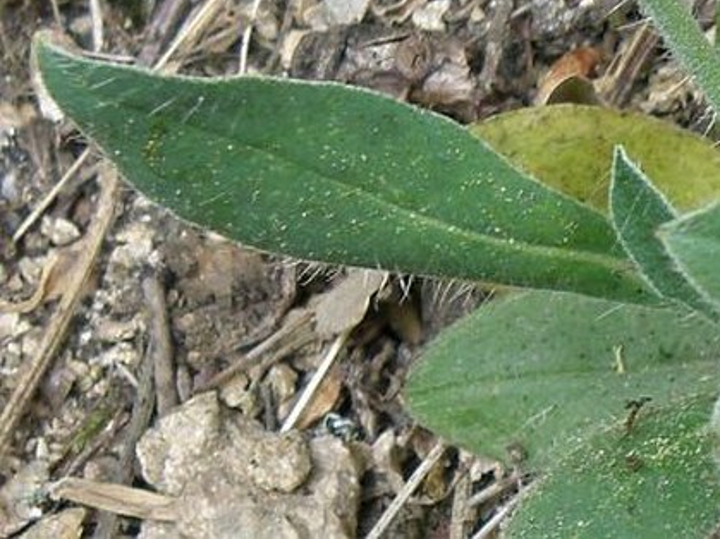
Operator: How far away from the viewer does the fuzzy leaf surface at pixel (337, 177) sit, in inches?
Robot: about 10.2 inches
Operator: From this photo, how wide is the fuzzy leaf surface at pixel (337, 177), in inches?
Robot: about 0.7 inches
